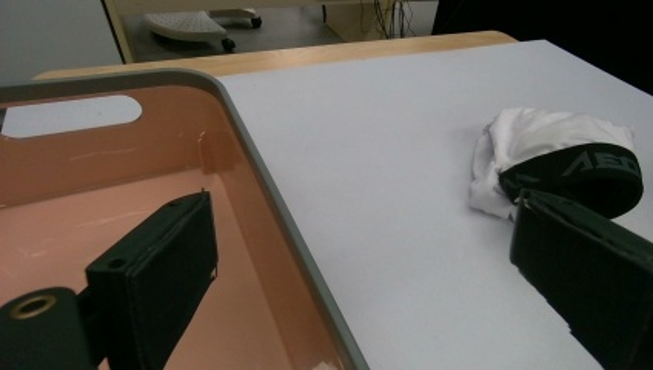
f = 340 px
(1) Give the range difference of the surface at x=485, y=88 relative to the table at x=362, y=211. Report lengths in inches. Say it as you would aloud.
Solution: seven inches
(2) What's the distance from my viewpoint to the surface at x=422, y=272 (inches)? Say it as you would aloud.
Solution: ten inches
(3) Does the surface at x=632, y=114 appear deeper in the image than the surface at x=482, y=47? Write 1 for yes and 0 for no.
Solution: 0
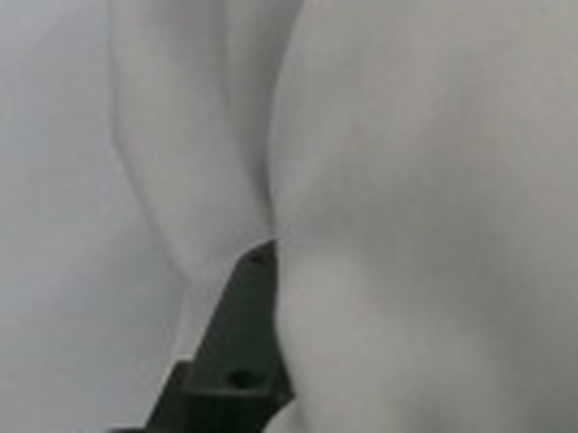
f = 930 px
(4) What's the distance from my viewpoint to the surface at x=194, y=75 (inches)? Say it as you would aloud.
Solution: five inches
(5) Does the surface at x=139, y=366 appear deeper in the image than the surface at x=451, y=293? Write 1 for yes and 0 for no.
Solution: 1
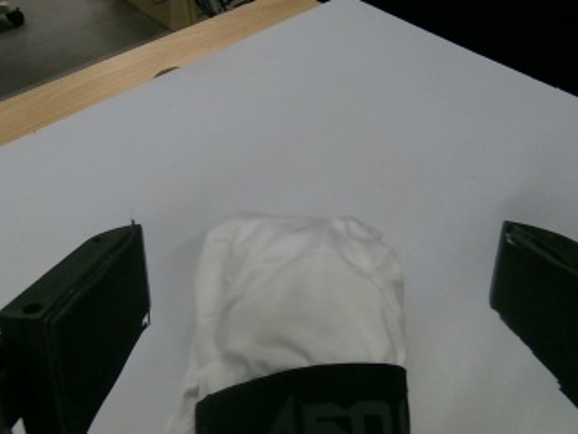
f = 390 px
(6) What's the distance from my viewpoint to the surface at x=291, y=322 (inches)? Say it as you would aloud.
Solution: six inches
(7) Does the surface at x=486, y=264 appear deeper in the image than the surface at x=6, y=367? Write 1 for yes and 0 for no.
Solution: 1
